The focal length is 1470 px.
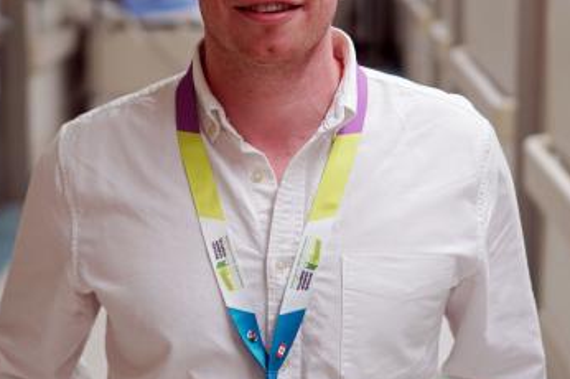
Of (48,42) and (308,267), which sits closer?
(308,267)

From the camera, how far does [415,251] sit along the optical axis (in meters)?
1.87

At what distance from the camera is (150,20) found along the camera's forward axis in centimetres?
964

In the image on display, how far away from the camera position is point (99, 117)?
1967 mm

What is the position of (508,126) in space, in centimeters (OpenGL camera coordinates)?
(86, 24, -564)

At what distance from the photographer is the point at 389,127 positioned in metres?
1.94

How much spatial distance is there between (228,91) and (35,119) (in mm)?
7460

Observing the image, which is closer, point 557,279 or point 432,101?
point 432,101

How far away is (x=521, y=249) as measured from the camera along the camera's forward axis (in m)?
1.99

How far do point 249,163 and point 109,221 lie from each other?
0.20m

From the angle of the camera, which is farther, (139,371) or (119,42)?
(119,42)

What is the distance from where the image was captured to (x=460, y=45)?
27.5 feet

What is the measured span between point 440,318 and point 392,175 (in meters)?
0.21

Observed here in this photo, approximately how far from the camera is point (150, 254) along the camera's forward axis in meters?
1.88

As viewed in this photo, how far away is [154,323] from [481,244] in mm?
438

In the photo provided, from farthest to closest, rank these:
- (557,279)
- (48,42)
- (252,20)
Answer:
1. (48,42)
2. (557,279)
3. (252,20)

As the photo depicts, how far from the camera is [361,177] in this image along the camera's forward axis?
6.23 ft

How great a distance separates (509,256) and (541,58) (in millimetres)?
3700

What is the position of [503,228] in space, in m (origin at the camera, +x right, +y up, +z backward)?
(0.29, -0.05, -1.96)

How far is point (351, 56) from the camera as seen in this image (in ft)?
6.38

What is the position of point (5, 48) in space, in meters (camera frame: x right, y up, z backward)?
(-1.65, 0.83, -8.64)

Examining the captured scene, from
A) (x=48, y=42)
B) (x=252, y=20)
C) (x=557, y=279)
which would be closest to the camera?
(x=252, y=20)

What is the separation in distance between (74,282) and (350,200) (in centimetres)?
38
